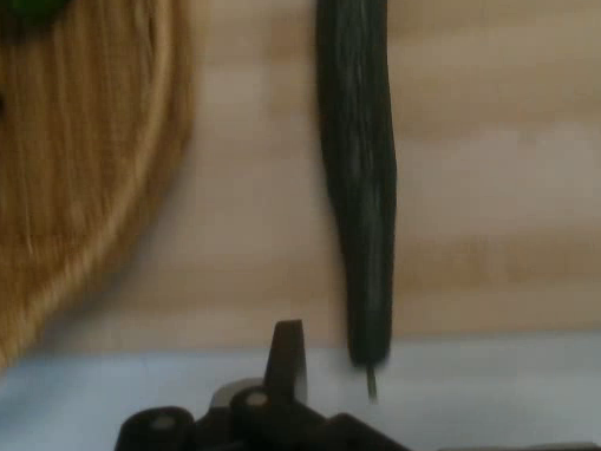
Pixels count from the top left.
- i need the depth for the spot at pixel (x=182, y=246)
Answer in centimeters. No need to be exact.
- About 37 centimeters from the camera.
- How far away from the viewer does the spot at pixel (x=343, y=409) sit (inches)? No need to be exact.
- The depth is 14 inches.
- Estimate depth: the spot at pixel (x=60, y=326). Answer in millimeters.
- The depth is 391 millimeters.
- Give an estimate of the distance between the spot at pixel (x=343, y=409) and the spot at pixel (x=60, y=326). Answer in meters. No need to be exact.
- They're about 0.16 meters apart.
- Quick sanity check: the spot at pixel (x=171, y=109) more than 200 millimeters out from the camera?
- Yes.
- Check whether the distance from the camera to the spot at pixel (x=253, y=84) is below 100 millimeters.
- No.
